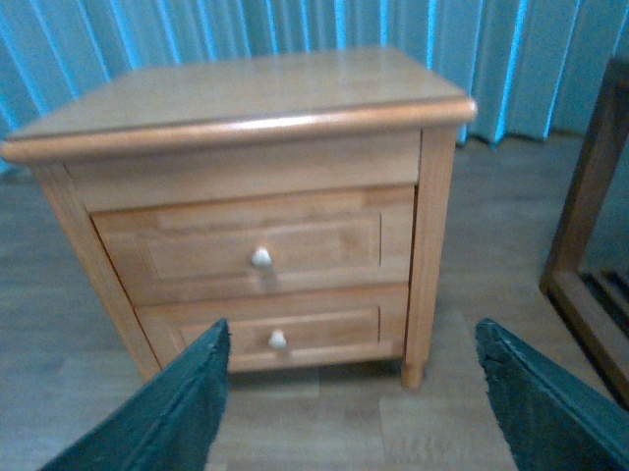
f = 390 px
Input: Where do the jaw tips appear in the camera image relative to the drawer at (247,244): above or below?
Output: Below
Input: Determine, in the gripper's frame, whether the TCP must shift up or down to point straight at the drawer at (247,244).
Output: Down
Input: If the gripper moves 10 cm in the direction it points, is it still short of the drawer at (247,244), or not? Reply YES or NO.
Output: YES
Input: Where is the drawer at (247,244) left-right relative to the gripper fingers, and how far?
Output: Left: 92 mm
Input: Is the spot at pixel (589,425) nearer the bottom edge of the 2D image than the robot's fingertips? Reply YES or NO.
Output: YES
